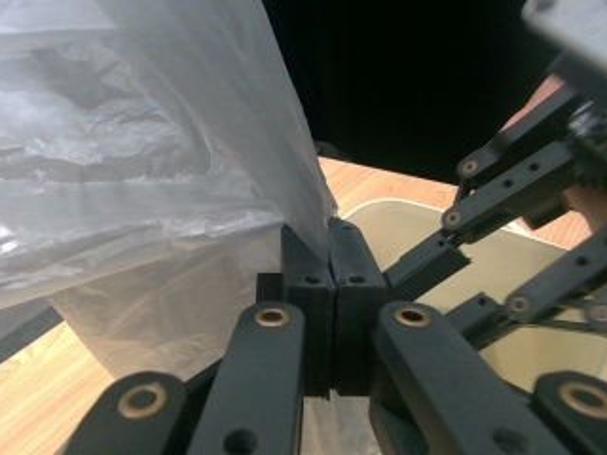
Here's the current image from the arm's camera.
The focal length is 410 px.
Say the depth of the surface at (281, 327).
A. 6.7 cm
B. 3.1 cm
A
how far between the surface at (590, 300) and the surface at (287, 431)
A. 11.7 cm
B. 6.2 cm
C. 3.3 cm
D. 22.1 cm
A
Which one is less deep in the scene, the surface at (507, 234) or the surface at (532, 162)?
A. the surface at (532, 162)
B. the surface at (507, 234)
A
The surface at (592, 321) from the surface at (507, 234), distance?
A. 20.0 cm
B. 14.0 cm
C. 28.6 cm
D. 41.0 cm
B
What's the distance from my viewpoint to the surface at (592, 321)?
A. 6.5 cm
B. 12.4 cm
B
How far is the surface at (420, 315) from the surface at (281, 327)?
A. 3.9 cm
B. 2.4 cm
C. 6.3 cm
B
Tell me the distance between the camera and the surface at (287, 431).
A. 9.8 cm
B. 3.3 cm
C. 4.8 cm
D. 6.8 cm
C
